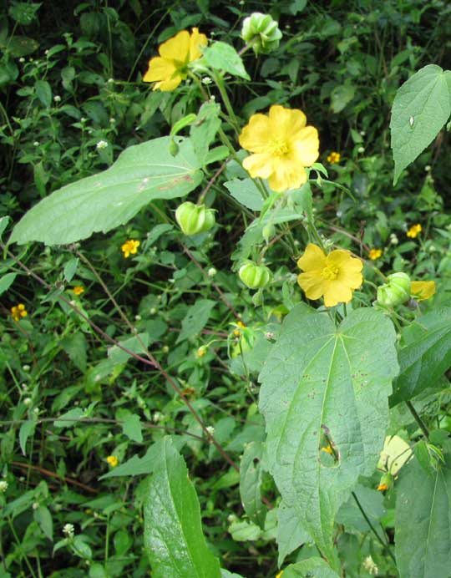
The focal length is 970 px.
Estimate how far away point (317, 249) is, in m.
0.50
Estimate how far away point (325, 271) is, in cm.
50.3
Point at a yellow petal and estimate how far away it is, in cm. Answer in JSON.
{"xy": [307, 145], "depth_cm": 47.5}
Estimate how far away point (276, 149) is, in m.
0.46
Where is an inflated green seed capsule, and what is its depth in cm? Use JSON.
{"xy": [260, 32], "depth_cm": 46.0}
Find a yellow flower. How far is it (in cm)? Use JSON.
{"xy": [280, 147], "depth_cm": 46.7}
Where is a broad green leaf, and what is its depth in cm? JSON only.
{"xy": [325, 409], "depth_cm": 45.2}
